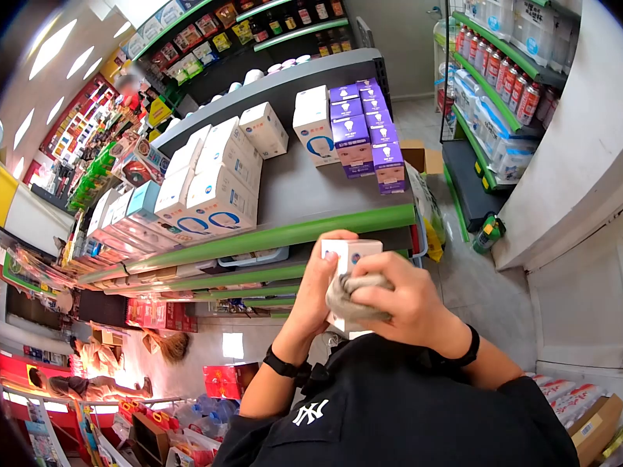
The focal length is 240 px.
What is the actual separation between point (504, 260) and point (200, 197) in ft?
5.533

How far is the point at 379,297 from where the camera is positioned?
0.240 meters

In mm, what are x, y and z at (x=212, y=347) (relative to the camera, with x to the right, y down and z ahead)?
(-1001, 1097, 2038)

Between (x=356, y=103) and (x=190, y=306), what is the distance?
2316mm

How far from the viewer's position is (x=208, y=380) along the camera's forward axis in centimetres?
154.9

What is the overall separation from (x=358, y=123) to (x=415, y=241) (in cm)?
56.4

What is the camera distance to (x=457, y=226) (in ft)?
5.311

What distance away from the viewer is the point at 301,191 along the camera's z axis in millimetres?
478

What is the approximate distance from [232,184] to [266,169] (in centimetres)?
14.6

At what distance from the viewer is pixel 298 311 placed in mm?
319

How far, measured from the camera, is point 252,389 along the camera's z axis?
34.0 cm

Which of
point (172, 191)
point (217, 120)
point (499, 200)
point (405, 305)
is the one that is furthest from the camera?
point (499, 200)

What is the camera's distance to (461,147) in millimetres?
1731

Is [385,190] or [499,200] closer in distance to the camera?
[385,190]

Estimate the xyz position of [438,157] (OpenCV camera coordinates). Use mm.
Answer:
(926, -585, 1537)

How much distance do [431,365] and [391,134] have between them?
0.370 meters

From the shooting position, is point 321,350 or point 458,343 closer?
point 458,343

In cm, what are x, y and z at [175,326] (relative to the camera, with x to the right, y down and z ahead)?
(-133.0, 85.3, 190.5)

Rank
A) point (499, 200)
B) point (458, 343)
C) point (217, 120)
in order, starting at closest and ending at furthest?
point (458, 343), point (217, 120), point (499, 200)

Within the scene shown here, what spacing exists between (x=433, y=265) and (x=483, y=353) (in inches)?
56.45

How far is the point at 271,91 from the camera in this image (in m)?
0.480

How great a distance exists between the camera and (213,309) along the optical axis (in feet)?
5.861

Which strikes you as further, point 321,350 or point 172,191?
point 321,350
